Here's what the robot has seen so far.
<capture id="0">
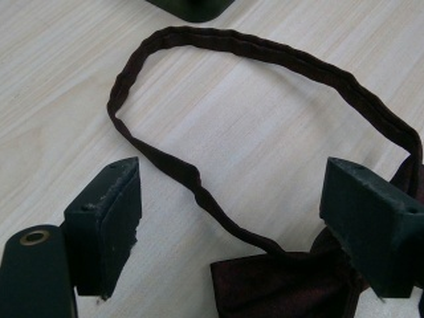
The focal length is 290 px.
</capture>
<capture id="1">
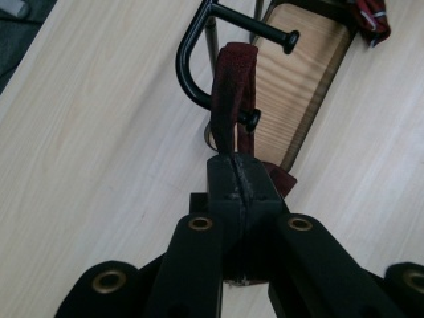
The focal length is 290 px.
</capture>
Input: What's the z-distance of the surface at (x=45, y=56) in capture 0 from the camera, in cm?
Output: The surface at (x=45, y=56) in capture 0 appears at a camera distance of 19.1cm.
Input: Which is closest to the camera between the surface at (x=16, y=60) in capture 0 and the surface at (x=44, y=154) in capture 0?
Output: Between the surface at (x=16, y=60) in capture 0 and the surface at (x=44, y=154) in capture 0, the one closer to the camera is the surface at (x=44, y=154) in capture 0.
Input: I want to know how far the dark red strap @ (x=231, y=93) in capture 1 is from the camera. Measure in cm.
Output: The photo places the dark red strap @ (x=231, y=93) in capture 1 at a depth of 11.9cm.
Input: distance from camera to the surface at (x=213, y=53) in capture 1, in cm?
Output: The surface at (x=213, y=53) in capture 1 lies at roughly 20.7cm from the camera.
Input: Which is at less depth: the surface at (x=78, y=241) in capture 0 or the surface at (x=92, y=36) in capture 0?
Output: Of the surface at (x=78, y=241) in capture 0 and the surface at (x=92, y=36) in capture 0, the shallower in depth is the surface at (x=78, y=241) in capture 0.
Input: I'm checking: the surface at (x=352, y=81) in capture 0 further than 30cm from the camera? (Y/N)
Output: N
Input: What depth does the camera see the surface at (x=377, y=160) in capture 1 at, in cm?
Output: The surface at (x=377, y=160) in capture 1 has a depth from the camera of 31.5cm.
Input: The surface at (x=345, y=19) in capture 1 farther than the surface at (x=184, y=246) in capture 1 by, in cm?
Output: The depth gap between the surface at (x=184, y=246) in capture 1 and the farther surface at (x=345, y=19) in capture 1 is 25.5cm.
